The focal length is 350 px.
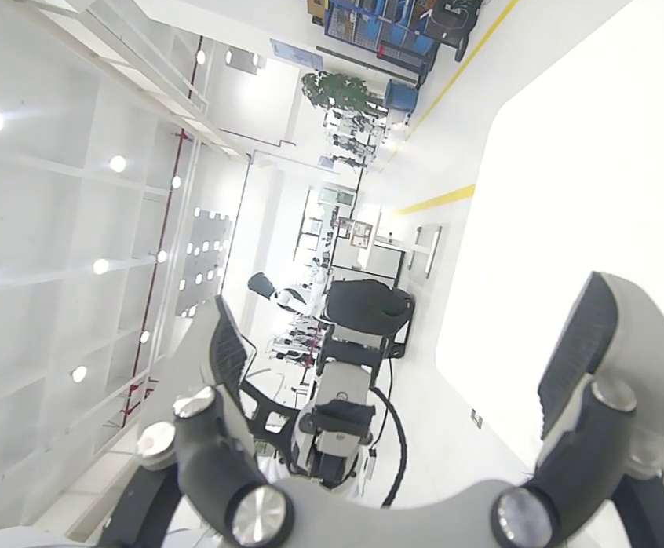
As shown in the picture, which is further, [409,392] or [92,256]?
[92,256]

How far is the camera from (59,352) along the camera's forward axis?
19.333 ft

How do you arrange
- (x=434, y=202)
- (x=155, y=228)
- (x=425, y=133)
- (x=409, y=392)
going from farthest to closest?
(x=155, y=228) > (x=425, y=133) > (x=434, y=202) > (x=409, y=392)

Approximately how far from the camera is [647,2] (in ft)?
1.116

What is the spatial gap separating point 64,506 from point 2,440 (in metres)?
1.549

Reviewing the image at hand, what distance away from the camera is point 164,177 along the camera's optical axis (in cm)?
736.0

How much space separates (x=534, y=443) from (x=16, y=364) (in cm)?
642.0

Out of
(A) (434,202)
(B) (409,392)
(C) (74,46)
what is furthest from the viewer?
(C) (74,46)

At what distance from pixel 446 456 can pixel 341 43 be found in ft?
16.326

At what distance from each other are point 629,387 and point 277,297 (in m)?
3.273

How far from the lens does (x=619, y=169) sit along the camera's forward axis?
0.335 m

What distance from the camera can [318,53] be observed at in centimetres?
473.1

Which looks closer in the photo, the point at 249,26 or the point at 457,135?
the point at 457,135

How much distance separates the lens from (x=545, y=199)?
46.6 centimetres

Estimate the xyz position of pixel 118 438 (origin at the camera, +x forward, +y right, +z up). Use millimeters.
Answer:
(7198, -3690, -2959)

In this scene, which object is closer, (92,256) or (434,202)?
(434,202)

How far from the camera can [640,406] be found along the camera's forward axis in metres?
0.064

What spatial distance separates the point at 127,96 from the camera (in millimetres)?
6170

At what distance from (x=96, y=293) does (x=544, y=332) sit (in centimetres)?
704.5

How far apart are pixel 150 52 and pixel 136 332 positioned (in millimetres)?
4800

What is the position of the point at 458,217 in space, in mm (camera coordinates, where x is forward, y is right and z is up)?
(2660, 1032, 456)

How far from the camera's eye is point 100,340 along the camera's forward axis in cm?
647.5

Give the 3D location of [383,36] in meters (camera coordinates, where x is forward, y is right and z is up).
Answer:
(4.446, 0.703, 3.090)
